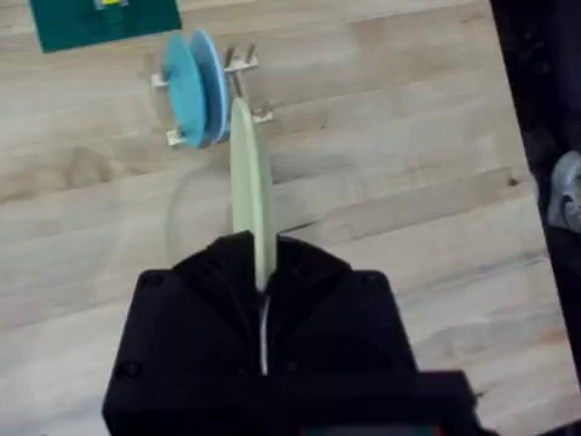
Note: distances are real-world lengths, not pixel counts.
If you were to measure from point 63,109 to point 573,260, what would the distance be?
1803mm

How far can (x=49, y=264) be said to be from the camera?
0.47 metres

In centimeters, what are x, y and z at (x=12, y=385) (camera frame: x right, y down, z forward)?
(-30.2, 18.3, 46.3)

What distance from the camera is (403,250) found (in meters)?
0.58

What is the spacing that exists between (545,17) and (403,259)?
0.97m

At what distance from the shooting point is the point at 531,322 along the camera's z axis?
62.7 centimetres

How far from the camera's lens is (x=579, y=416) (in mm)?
645

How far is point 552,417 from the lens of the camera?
632 mm

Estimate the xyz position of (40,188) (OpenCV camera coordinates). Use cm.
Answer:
(-27.9, -3.3, 47.4)

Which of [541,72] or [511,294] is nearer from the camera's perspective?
[511,294]

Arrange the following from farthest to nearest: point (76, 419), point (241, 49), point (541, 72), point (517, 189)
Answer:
point (541, 72), point (517, 189), point (241, 49), point (76, 419)

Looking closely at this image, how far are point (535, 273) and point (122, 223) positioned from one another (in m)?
0.55

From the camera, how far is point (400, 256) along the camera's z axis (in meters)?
0.58

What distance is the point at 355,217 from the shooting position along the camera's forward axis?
0.57m

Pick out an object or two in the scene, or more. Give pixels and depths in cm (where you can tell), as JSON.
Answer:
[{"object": "small wooden dish rack", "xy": [243, 58], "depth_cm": 53.3}, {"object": "table", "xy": [23, 242], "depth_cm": 46.9}, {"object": "pale cream plate", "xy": [251, 181]}]

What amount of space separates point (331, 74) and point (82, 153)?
31.7 centimetres

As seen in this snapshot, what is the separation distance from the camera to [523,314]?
0.62 metres

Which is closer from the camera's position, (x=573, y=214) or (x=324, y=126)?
(x=324, y=126)
